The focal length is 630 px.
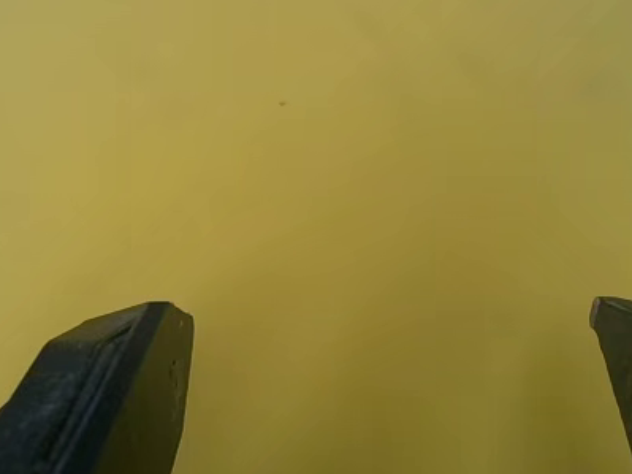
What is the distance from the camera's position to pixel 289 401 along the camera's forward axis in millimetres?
105

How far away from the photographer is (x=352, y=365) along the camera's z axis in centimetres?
11.3

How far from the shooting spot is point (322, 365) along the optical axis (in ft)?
0.37

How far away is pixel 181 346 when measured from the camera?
89 millimetres

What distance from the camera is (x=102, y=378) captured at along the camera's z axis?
67mm

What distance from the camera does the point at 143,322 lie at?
0.08 meters

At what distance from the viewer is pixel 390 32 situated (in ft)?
0.56
